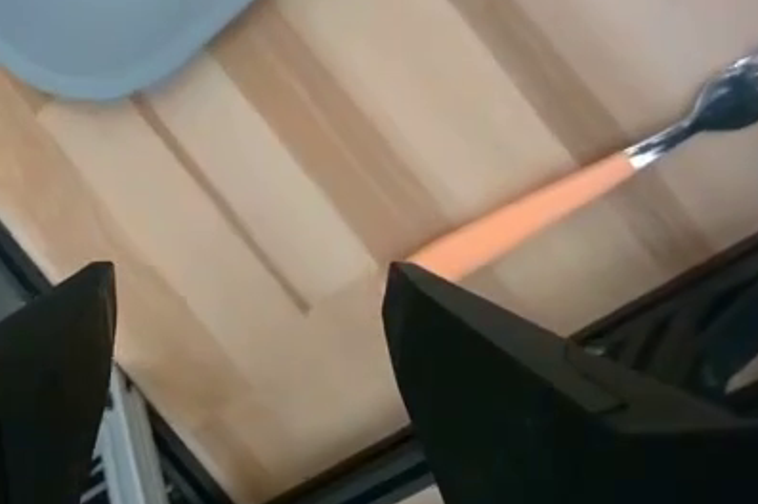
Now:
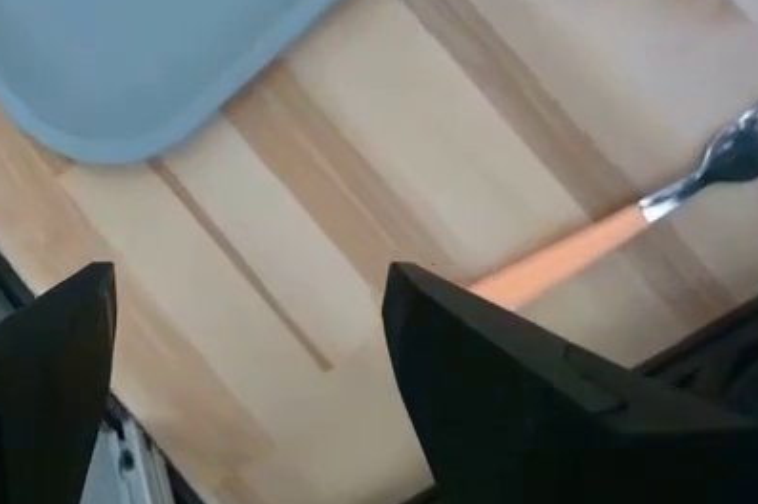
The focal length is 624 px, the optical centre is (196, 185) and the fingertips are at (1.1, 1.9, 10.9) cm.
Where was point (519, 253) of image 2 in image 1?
[506, 197]
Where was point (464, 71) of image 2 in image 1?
[458, 11]
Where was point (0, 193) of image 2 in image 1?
out of view
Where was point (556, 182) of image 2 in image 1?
[545, 127]
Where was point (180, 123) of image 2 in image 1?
[163, 60]
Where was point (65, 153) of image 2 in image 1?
[43, 88]
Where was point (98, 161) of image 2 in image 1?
[77, 97]
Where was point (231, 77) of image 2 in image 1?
[216, 11]
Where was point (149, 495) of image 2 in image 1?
[129, 435]
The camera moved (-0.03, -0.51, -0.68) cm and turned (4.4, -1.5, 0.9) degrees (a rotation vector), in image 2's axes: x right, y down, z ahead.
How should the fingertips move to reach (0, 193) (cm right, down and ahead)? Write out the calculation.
Same point in image 1: out of view, so can't triangulate
Estimated depth ≈ 32.9 cm
Right of the camera = (x - centre x) * depth / focal length = (0 - 196) * 32.9 / 624 = -10.3 cm
Down from the camera = (y - centre y) * depth / focal length = (193 - 185) * 32.9 / 624 = 0.4 cm
Offset = (right, down, depth) - fingertips = (-10.3, 0.4, 32.9) - (1.1, 1.9, 10.9) = (-11.4, -1.5, 22.0) cm
Would the fingertips close on that exact spot? no
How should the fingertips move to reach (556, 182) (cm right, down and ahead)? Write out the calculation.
Same point in image 1: (545, 127)
Lens distortion: small
With the camera's turn undone = (545, 127) rotated by (-4.4, 1.5, -0.9) degrees = (565, 169)
Shift in y = 169 - 182 = -13 px
Pixels from centre = 169 - 185 = -16 px
Depth = (focal length * move down - pixels from centre * move ahead) / shift = (624 * (-0.51) - (-16) * (-0.68)) / (-13) = (-318.24 - 10.88) / (-13) = -329.12 / (-13) = 25.3 cm
Right of the camera = (x - centre x) * depth / focal length = (556 - 196) * 25.3 / 624 = 14.6 cm
Down from the camera = (y - centre y) * depth / focal length = (182 - 185) * 25.3 / 624 = -0.1 cm
Offset = (right, down, depth) - fingertips = (14.6, -0.1, 25.3) - (1.1, 1.9, 10.9) = (13.5, -2.0, 14.4) cm
Would the fingertips close on that exact spot? no
